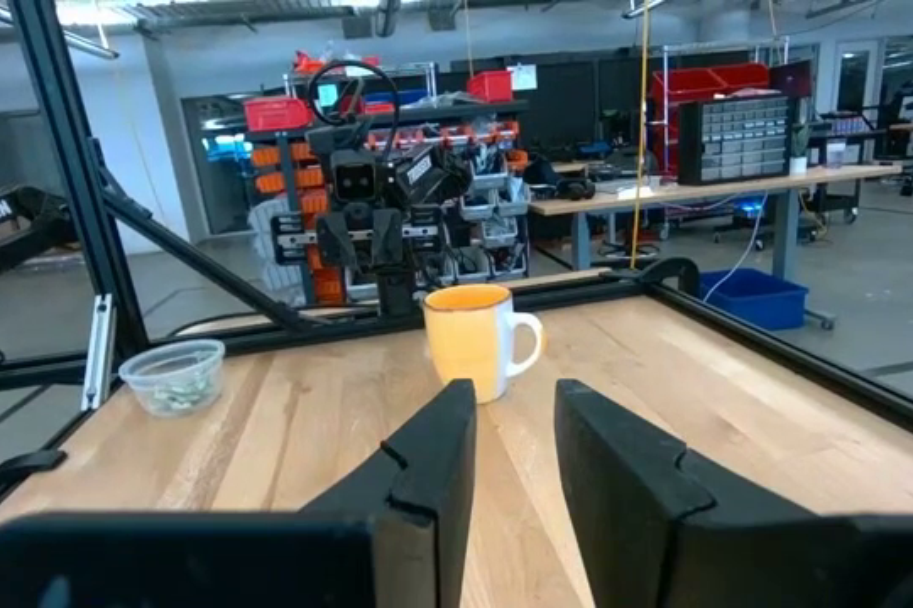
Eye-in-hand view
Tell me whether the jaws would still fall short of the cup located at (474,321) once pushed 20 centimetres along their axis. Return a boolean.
true

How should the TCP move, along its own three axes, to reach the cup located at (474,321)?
0.1 centimetres right, 13.0 centimetres down, 36.4 centimetres forward

